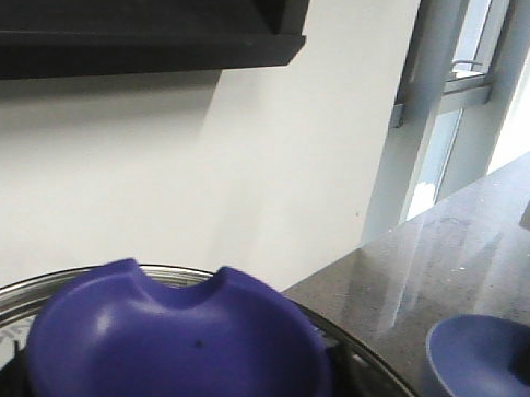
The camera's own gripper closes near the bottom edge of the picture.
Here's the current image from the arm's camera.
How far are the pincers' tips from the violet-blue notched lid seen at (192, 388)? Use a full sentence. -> The violet-blue notched lid seen at (192, 388) sits 0.006 m from the gripper's fingertips.
